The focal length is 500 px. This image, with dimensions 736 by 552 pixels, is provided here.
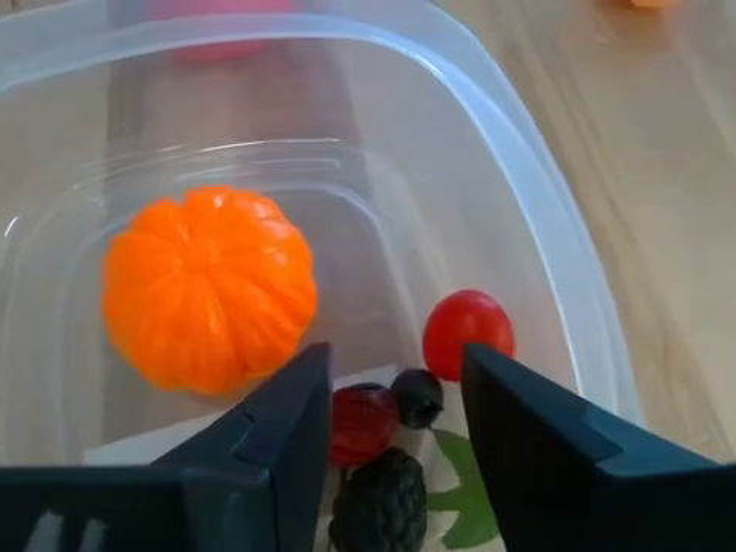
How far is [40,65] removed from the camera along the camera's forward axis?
0.591 ft

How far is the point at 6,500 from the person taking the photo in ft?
0.12

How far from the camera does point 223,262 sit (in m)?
0.12

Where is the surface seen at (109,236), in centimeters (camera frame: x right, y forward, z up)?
(-8.3, 15.7, 1.2)

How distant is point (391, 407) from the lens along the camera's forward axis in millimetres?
130

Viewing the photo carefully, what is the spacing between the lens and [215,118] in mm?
176

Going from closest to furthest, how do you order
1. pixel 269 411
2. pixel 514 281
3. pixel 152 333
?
pixel 269 411
pixel 152 333
pixel 514 281

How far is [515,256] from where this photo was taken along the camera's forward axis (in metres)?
0.17

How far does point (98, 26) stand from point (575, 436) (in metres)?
0.22

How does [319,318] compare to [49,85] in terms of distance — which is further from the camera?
[49,85]

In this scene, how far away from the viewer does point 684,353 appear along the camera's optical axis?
0.16 m

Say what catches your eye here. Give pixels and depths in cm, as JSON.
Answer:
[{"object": "orange fruit", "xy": [209, 287], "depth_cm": 11.3}, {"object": "red berry", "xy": [354, 422], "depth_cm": 12.5}]

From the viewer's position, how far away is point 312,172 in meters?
0.17

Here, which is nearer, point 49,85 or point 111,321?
point 111,321

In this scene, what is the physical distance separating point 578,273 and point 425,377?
67 mm

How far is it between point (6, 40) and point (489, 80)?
0.18 m

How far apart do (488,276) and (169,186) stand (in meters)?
0.11

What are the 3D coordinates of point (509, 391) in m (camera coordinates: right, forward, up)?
(0.023, 0.080, -0.019)
